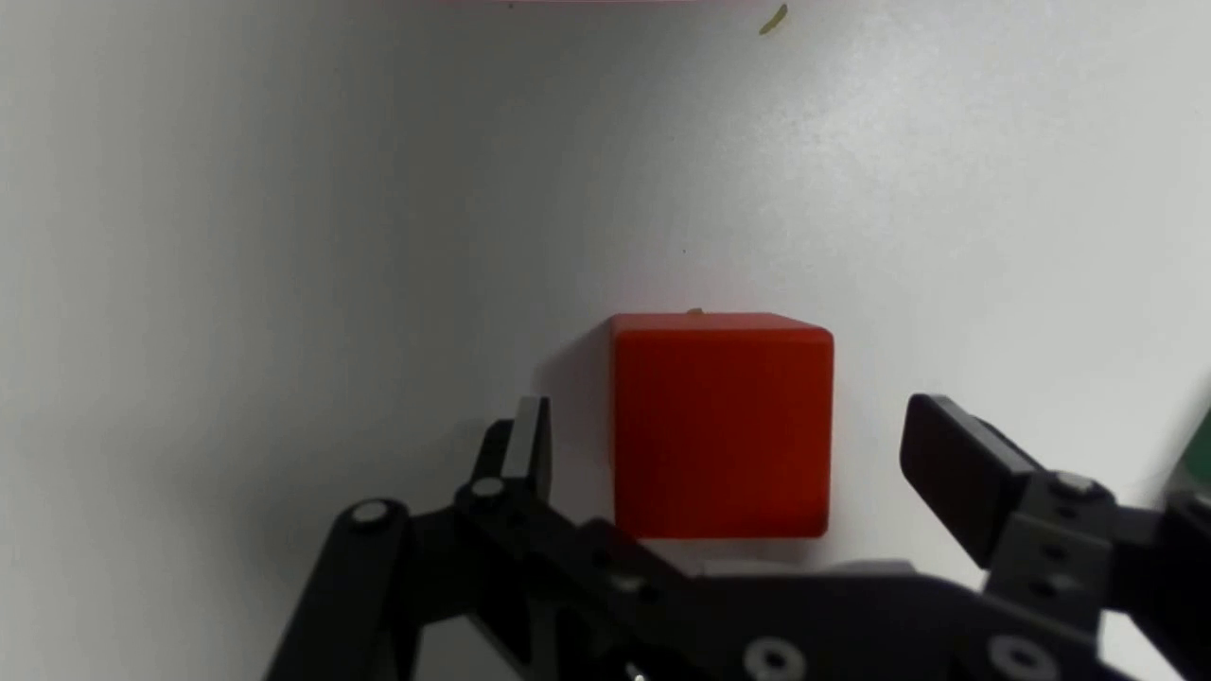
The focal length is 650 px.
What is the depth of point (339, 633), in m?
0.081
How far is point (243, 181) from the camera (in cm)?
19.3
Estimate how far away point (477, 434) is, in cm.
20.0
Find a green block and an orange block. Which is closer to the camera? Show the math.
Green block: at (1202, 459), depth: about 19.8 cm
Orange block: at (725, 426), depth: about 14.7 cm
Compare the depths: 14.7 < 19.8
Closer to the camera: orange block
